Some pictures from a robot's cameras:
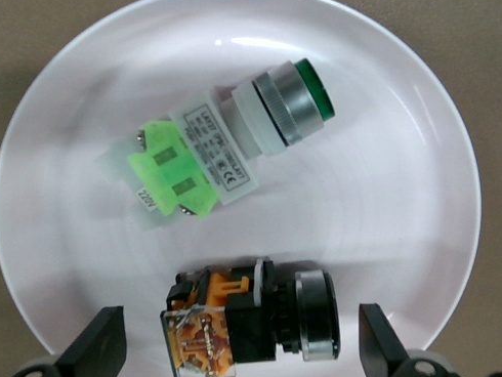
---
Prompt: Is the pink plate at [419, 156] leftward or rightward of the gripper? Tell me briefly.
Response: Hmm, right.

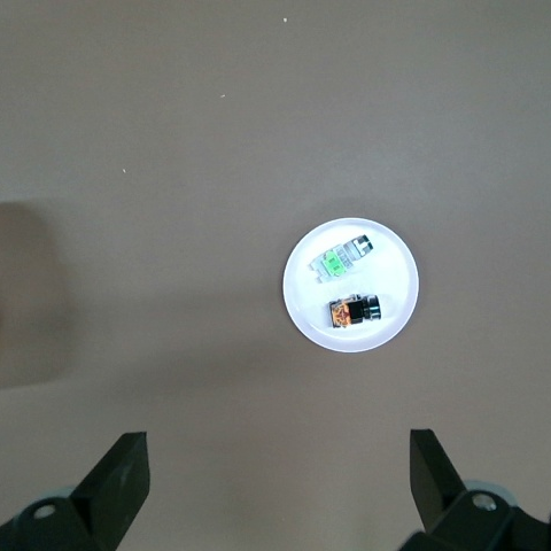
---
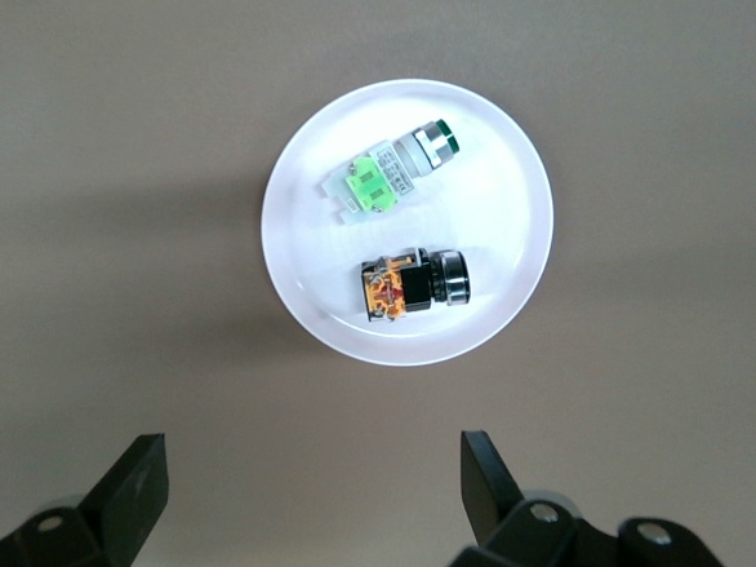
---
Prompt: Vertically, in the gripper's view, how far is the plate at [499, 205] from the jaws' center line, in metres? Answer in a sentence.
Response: Nudge it 0.075 m up.

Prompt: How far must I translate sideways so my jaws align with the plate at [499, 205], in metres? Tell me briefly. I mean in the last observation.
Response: Roughly 0.113 m to the right.

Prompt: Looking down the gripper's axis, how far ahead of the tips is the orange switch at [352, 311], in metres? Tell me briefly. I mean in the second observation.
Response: Roughly 0.432 m.

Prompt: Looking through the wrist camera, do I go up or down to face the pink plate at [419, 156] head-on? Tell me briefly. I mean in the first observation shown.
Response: Should be up.

